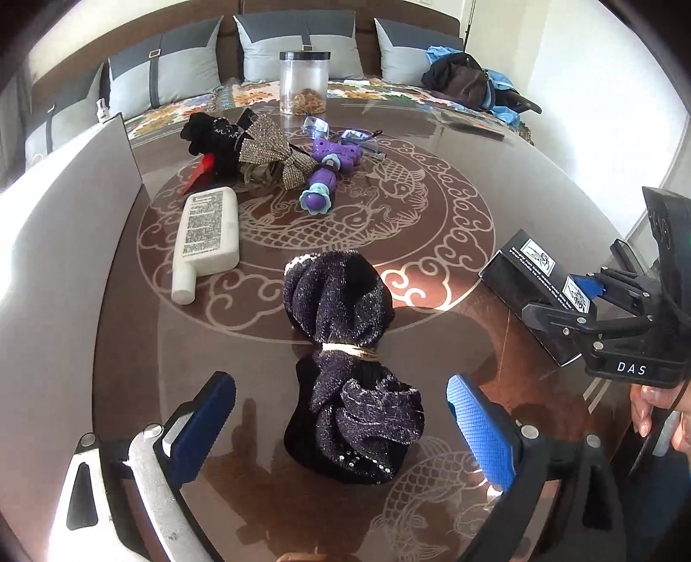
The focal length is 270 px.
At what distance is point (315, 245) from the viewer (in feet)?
0.621

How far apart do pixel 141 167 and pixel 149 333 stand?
0.926 feet

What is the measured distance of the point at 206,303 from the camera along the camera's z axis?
15.5cm

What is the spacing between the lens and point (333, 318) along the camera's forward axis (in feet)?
0.389

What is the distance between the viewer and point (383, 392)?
0.332 ft

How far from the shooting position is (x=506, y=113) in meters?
0.848

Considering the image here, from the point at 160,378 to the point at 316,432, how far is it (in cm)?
9.9

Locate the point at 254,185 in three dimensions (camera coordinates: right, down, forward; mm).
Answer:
(-80, -109, 229)

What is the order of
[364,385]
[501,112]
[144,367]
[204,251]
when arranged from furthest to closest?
[501,112] → [204,251] → [144,367] → [364,385]

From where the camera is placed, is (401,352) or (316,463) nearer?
(316,463)

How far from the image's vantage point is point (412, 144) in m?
0.319

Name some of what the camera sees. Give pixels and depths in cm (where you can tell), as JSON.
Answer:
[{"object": "white board", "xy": [65, 195]}, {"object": "brown glass table", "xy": [497, 182]}, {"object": "black lid", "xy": [305, 55]}, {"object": "white bottle", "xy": [207, 234], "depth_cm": 16.8}, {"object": "rhinestone bow", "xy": [277, 156], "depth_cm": 18.7}, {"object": "black glittery hair bow", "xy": [346, 359], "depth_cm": 11.1}]

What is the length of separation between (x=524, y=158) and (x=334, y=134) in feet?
1.358

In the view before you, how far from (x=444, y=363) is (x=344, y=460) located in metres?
0.085

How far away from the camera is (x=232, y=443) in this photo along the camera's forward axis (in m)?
0.112

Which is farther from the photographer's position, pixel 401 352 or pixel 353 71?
pixel 353 71

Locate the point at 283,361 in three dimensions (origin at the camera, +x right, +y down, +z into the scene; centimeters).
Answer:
(-3.0, 3.3, 14.0)

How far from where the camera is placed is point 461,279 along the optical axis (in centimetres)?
18.4
